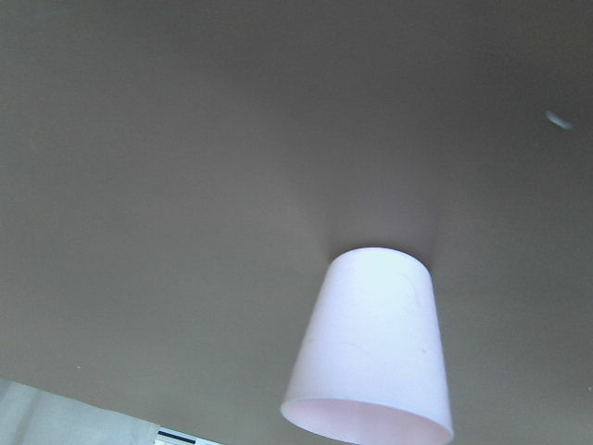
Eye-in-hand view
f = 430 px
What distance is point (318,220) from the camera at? about 20.2 centimetres
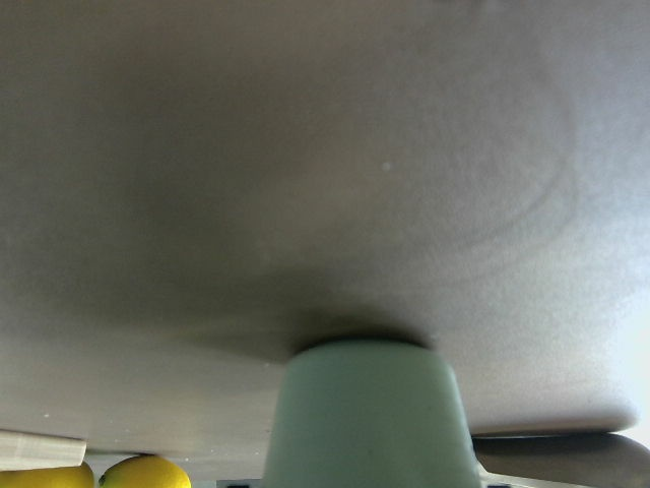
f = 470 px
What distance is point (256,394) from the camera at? about 21.1 centimetres
